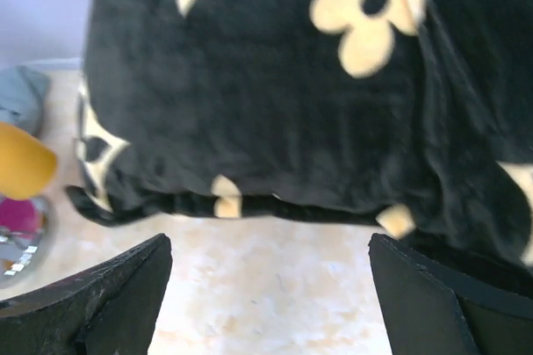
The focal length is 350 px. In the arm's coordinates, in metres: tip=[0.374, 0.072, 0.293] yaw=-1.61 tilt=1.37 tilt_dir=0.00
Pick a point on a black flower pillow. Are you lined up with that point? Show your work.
Black flower pillow: pixel (290, 102)
Spot straight below the gripper: (319, 325)
Gap right in the picture ≈ -0.005 m
Gap up in the picture ≈ 0.169 m
Picture right, in the arm's axes = (cos(yaw), sin(yaw)) = (cos(-1.61), sin(-1.61)) = (-0.039, -0.999)
Picture up, in the arm's axes = (-sin(yaw), cos(yaw)) = (0.999, -0.039)
Move = gap right * picture right + gap up * picture up = -0.005 * (-0.039, -0.999) + 0.169 * (0.999, -0.039) = (0.169, -0.002) m
Goal = tip + move = (0.374, 0.072) + (0.169, -0.002) = (0.543, 0.070) m
Distance to move = sqrt(0.169^2 + (-0.002)^2) = 0.169 m
Lined up (within 0.02 m)? 0.169 >= 0.02, so no
